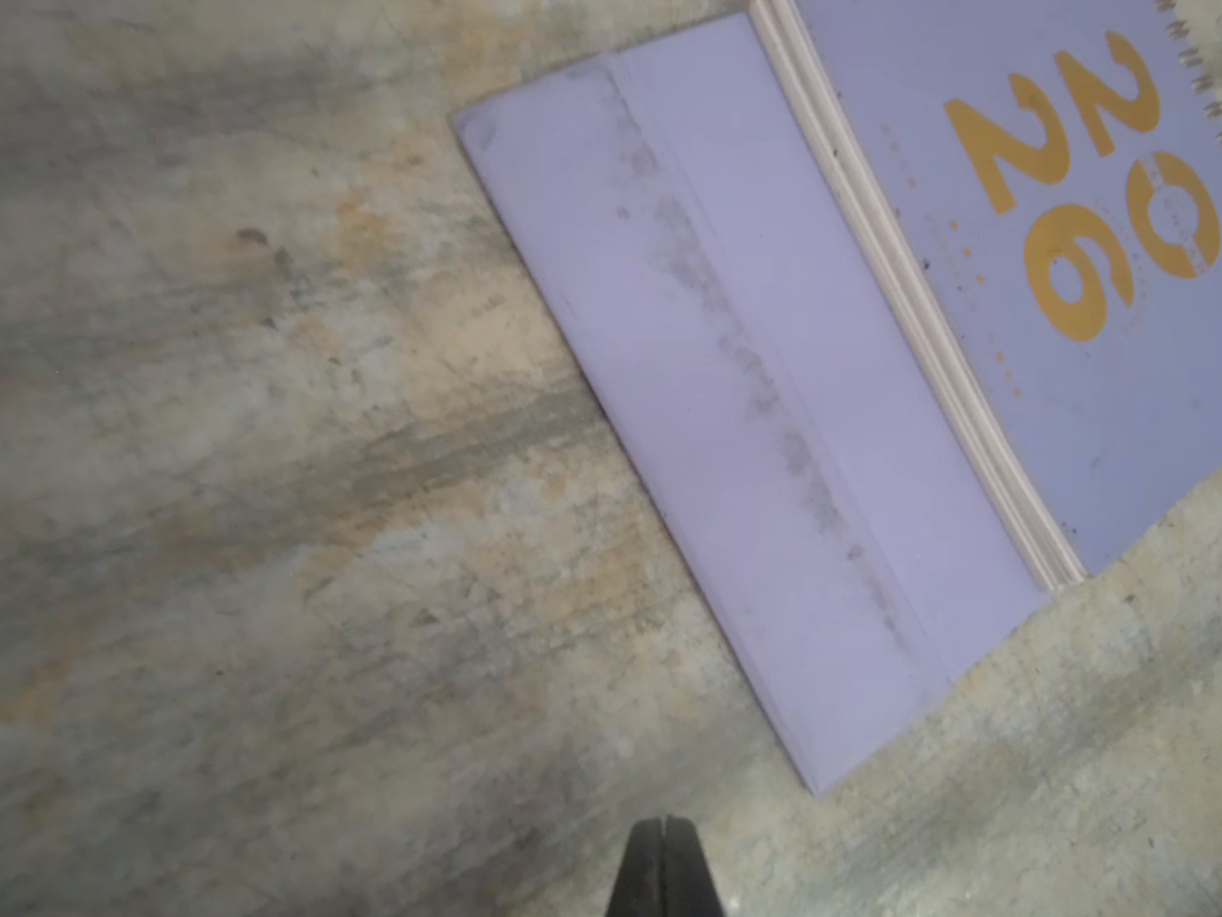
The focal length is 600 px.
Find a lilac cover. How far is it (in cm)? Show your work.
Position in the image: (641, 161)
Endpoints: (593, 59), (932, 704)
Apparent size = √((932 - 593)² + (704 - 59)²) = 729 px
True size ≈ 15.0 cm
Depth = focal length × true size / apparent size = 600 × 15.0 / 729 = 12.3 cm
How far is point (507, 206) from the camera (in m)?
0.122
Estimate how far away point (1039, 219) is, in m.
0.151
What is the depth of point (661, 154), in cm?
13.1
